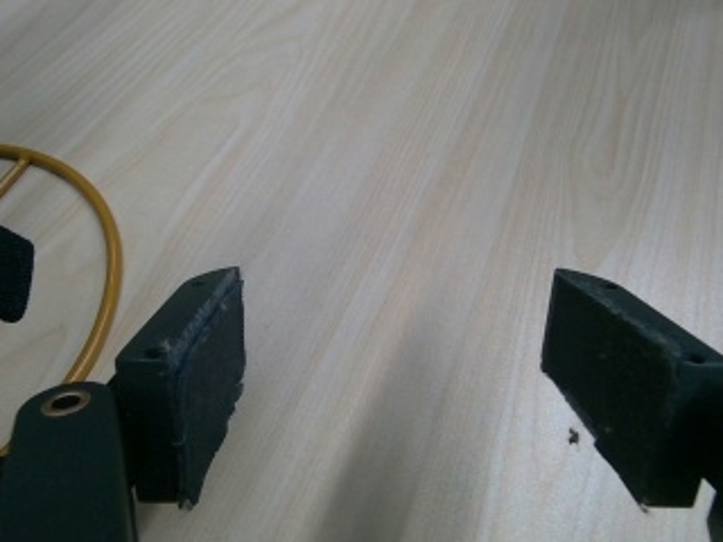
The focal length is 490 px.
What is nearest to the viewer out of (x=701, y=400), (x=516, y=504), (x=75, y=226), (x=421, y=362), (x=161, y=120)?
(x=701, y=400)

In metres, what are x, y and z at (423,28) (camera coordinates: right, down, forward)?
(0.033, -0.130, 0.262)

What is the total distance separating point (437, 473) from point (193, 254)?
11.6 cm

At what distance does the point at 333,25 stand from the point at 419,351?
0.616ft

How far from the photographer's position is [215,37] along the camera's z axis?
25.3cm

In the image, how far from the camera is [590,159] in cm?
21.7

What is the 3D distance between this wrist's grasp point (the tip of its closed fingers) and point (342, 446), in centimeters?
6.3

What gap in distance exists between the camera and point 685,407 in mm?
70

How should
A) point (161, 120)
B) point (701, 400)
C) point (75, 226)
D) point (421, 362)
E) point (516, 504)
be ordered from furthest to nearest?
point (161, 120), point (75, 226), point (421, 362), point (516, 504), point (701, 400)

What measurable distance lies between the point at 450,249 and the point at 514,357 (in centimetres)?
4.7

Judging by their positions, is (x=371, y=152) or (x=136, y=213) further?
(x=371, y=152)

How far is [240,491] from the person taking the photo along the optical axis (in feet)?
0.470

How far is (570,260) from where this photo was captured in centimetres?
18.9

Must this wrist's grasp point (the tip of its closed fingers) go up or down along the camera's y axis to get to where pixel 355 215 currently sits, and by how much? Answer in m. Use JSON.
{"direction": "up", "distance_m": 0.029}

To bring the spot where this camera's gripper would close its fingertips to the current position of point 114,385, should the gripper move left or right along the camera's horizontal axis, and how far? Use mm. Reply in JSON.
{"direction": "left", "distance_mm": 44}

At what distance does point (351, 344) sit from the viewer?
0.551 feet

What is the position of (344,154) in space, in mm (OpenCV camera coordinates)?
(-7, -51, 213)

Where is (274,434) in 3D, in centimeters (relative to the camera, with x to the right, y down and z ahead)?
(-2.7, 5.1, 15.2)

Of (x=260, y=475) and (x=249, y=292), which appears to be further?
(x=249, y=292)

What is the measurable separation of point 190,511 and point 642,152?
0.749 ft

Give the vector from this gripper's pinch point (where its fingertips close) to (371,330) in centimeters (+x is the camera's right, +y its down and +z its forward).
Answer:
(-0.5, 1.4, 5.8)

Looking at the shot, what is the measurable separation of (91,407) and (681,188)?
23.2cm

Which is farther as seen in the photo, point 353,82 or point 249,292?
point 353,82

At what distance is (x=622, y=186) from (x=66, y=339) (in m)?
0.225

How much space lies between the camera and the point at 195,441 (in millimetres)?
75

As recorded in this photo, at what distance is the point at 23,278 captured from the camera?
0.255 feet

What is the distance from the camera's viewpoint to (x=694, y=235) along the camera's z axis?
0.197 meters
